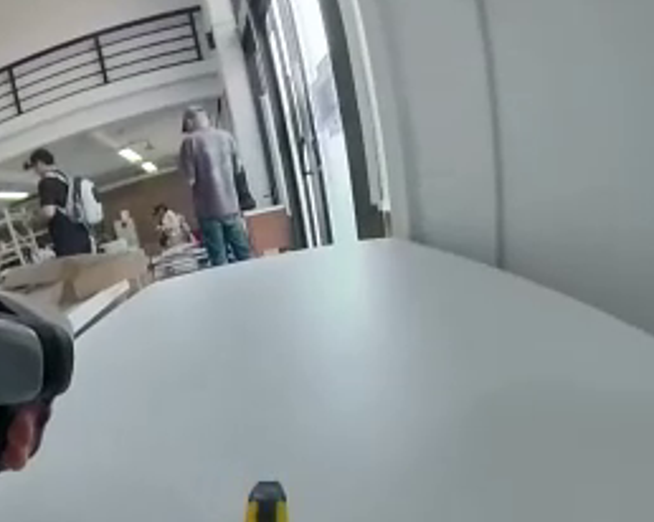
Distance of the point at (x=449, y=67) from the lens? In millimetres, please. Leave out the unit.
716
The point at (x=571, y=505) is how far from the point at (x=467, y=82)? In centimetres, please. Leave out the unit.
69.7
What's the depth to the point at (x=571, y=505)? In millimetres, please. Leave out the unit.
128
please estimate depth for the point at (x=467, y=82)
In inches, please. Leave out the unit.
26.7
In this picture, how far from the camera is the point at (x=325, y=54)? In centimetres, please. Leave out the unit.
213.7
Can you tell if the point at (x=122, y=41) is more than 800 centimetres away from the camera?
no
